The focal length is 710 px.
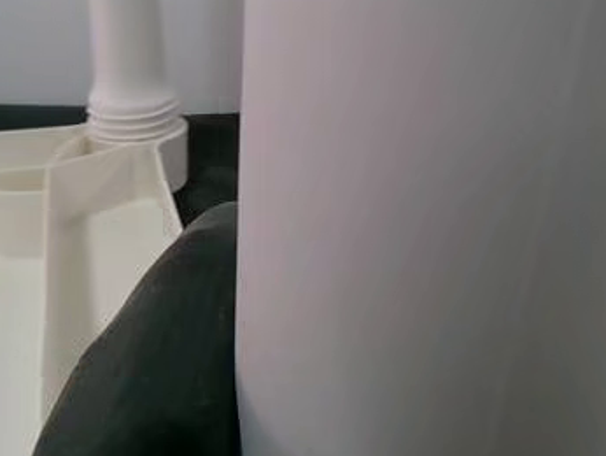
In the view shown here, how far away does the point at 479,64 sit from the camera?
0.169 ft

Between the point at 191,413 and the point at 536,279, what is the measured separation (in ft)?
0.098

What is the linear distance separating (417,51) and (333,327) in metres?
0.022

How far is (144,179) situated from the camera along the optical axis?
48.1 centimetres

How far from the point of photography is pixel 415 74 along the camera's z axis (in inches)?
2.10

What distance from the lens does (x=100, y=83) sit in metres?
0.473

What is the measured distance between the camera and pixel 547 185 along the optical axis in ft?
0.179

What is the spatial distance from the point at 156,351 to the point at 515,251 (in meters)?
0.031

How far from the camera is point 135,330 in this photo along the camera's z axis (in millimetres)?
63

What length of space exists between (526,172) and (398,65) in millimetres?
13

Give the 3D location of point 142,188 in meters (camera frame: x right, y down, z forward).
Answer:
(-0.108, -0.027, 0.479)

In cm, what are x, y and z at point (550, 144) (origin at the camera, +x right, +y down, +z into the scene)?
(1.9, -0.6, 5.3)

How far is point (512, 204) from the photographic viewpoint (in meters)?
0.055

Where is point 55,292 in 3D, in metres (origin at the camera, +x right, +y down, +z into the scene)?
(-0.120, 0.031, 0.350)

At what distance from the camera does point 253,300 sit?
0.193ft

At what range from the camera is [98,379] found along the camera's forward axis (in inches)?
2.37
